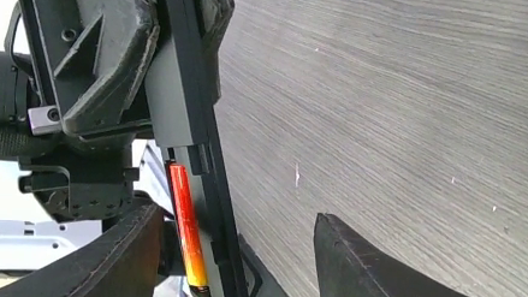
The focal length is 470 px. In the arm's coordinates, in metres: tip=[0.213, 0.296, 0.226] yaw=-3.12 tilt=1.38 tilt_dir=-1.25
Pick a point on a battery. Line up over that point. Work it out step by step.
Battery: at (185, 223)
Spot straight below the gripper: (236, 218)
Error right in the image ≈ -0.011 m
Error up in the image ≈ -0.002 m
Image right, in the arm's axes = (cos(yaw), sin(yaw)) = (cos(-3.12), sin(-3.12)) = (-1.000, -0.022)
Image up, in the arm's axes = (-sin(yaw), cos(yaw)) = (0.022, -1.000)
Move = error right × image right + error up × image up = -0.011 × (-1.000, -0.022) + (-0.002) × (0.022, -1.000) = (0.011, 0.002) m
New position = tip + move = (0.213, 0.296) + (0.011, 0.002) = (0.224, 0.298) m
Distance to move = √(0.011² + 0.002²) = 0.011 m
Lined up to begin with (within 0.02 m)? 0.011 < 0.02, so yes
